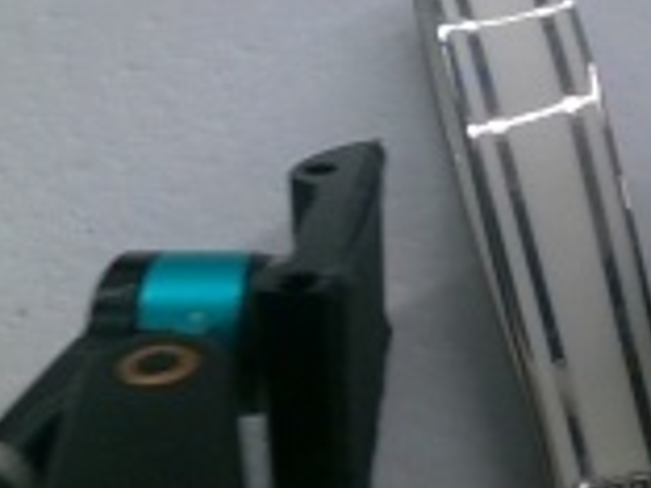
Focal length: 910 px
Operator: depth of the key fob strap seen at (x=532, y=189)
(A) 16 millimeters
(B) 29 millimeters
(C) 53 millimeters
(D) 97 millimeters
Robot: (D) 97 millimeters
Operator: So how far is the key fob strap seen at (x=532, y=189) from the spot at (x=515, y=289)? I need it in millimetres.
Robot: 11 millimeters
Operator: How far from the spot at (x=598, y=47) is the spot at (x=486, y=173)?
(A) 20 millimeters
(B) 39 millimeters
Robot: (B) 39 millimeters
Operator: So which is further, the spot at (x=648, y=256) or the spot at (x=598, y=47)?
(A) the spot at (x=648, y=256)
(B) the spot at (x=598, y=47)
Robot: (B) the spot at (x=598, y=47)
Operator: Distance of the spot at (x=494, y=402) from the lens?
(A) 49 millimeters
(B) 105 millimeters
Robot: (B) 105 millimeters
Operator: Guess how far the spot at (x=573, y=47) is from the lens.
(A) 207 millimeters
(B) 426 millimeters
(C) 100 millimeters
(D) 879 millimeters
Robot: (C) 100 millimeters
Operator: What margin of depth does the spot at (x=98, y=22) have over the spot at (x=515, y=289)?
(A) 71 millimeters
(B) 42 millimeters
Robot: (B) 42 millimeters
